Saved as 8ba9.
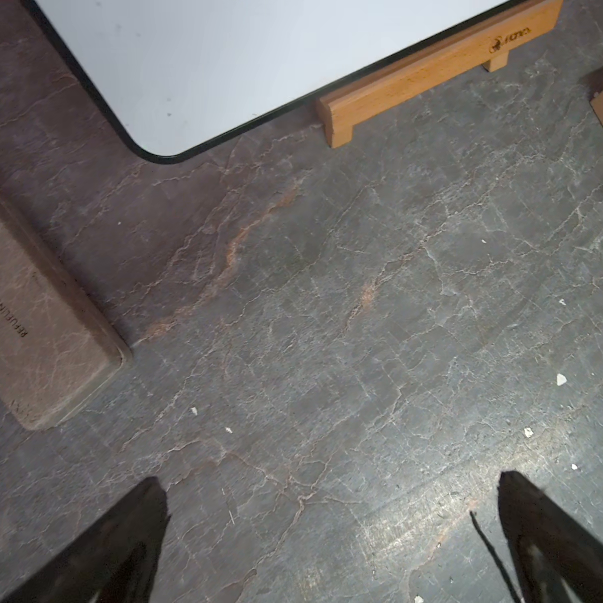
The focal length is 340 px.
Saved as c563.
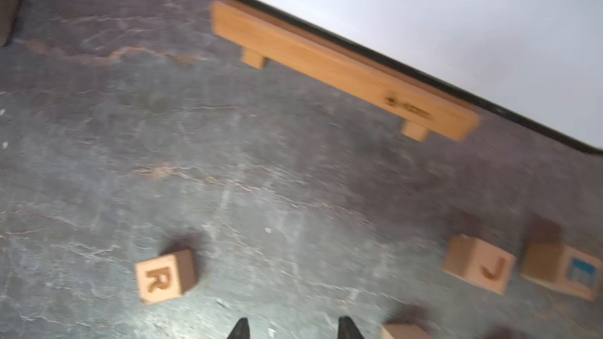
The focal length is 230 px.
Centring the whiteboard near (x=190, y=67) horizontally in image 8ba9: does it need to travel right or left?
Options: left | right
right
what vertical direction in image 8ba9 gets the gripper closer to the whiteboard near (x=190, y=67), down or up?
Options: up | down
up
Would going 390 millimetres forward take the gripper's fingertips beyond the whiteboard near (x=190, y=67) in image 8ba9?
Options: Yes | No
Yes
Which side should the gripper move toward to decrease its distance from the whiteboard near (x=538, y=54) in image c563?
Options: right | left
right
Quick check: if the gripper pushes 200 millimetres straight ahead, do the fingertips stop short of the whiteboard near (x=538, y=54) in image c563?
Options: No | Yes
No
